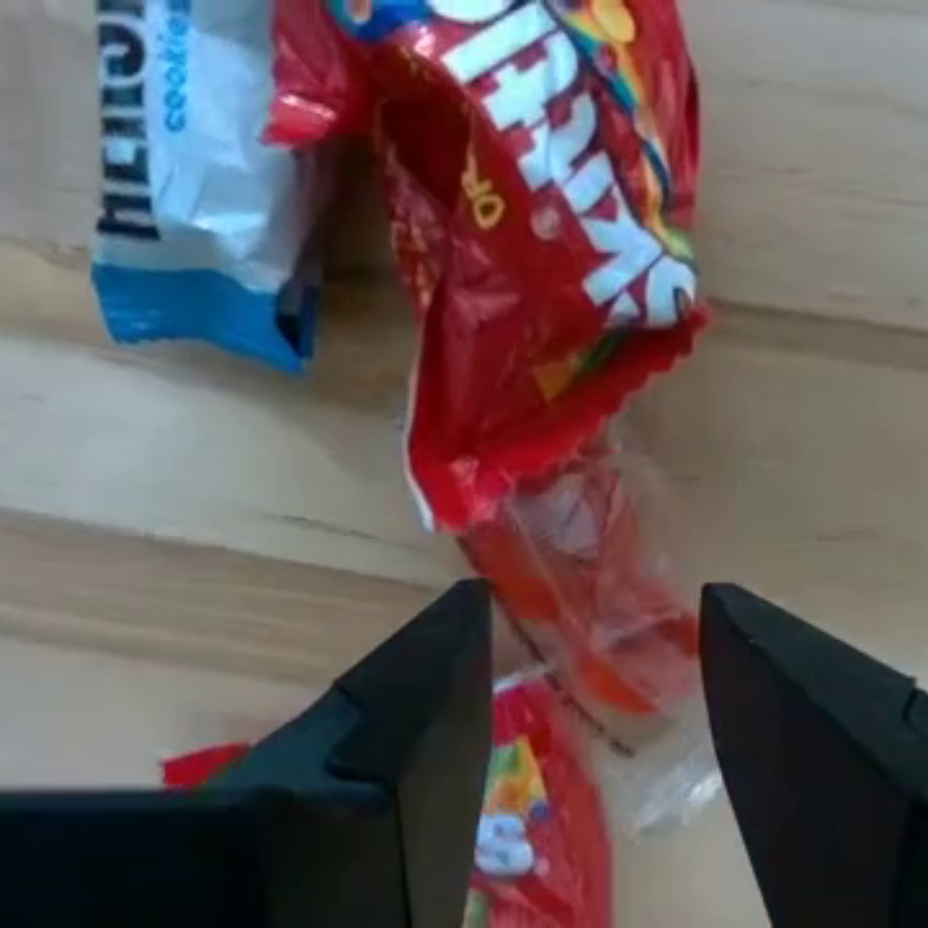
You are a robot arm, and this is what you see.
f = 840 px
For the TCP to reach the small red packet at x=519, y=101, what translation is needed in the TCP frame? Use a full sentence.
I can touch the small red packet at x=519, y=101 with my fingertips by moving 1.0cm left, 6.2cm up and 0.6cm back.
